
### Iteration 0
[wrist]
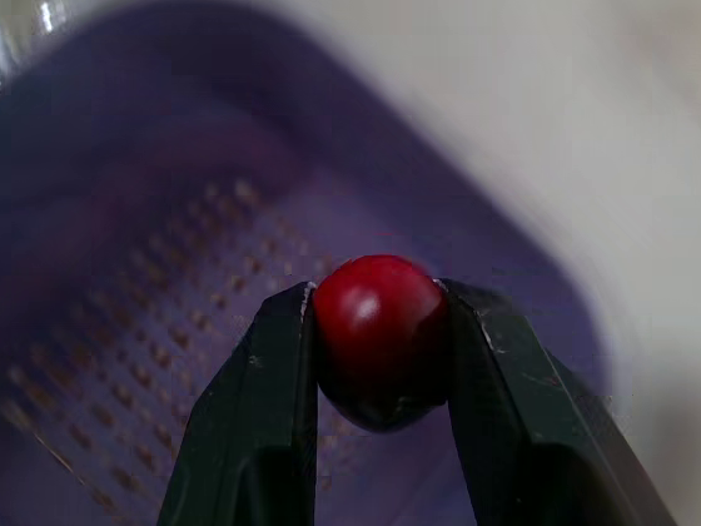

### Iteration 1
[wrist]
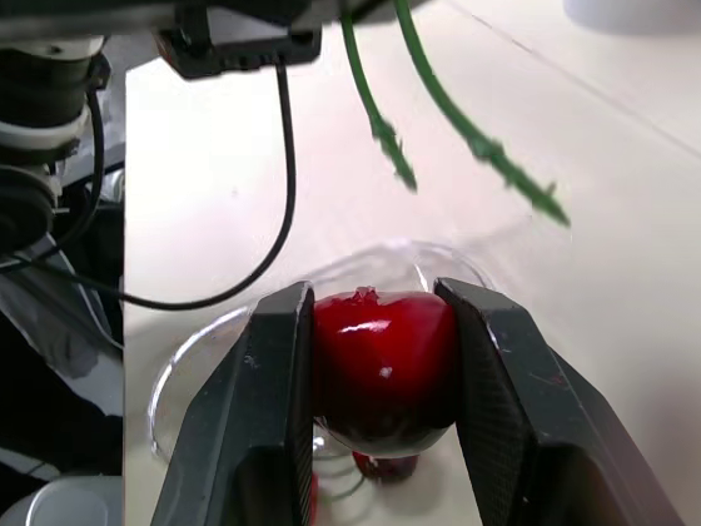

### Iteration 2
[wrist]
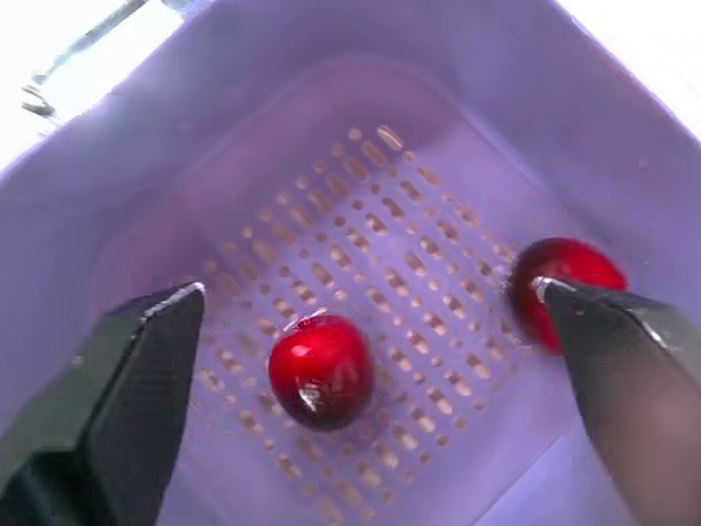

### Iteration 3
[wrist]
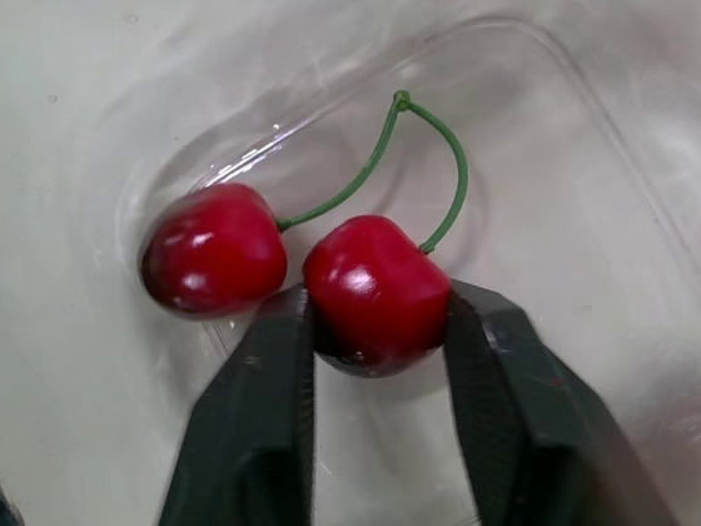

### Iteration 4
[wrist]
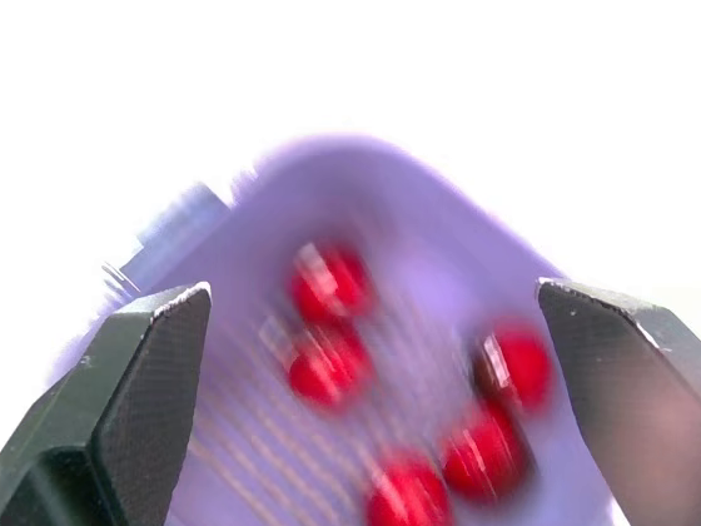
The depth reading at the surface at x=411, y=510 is 0.171 m.
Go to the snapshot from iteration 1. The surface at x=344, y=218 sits 0.347 m from the camera.
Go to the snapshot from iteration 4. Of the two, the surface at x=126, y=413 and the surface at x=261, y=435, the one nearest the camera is the surface at x=126, y=413.
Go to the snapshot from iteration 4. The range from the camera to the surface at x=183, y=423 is 0.081 m.
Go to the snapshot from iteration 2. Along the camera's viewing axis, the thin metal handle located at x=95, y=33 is 0.094 m out.
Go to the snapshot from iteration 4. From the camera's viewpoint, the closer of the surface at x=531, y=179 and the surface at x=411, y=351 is the surface at x=411, y=351.
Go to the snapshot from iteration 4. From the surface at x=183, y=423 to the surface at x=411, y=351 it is 0.130 m.
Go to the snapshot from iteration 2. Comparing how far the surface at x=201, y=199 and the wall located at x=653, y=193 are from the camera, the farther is the surface at x=201, y=199.
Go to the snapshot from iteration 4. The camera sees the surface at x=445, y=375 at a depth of 0.198 m.
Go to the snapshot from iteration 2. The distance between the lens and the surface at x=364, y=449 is 0.145 m.
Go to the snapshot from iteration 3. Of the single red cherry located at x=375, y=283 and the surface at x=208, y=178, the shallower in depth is the single red cherry located at x=375, y=283.
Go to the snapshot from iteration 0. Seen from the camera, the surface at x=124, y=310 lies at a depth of 0.151 m.
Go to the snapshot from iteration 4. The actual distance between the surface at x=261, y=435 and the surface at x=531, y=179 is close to 0.176 m.
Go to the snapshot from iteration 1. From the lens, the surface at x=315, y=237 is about 0.343 m away.
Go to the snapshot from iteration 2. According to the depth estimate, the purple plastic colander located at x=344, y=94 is 0.153 m from the camera.
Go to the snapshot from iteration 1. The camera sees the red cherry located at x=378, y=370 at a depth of 0.078 m.
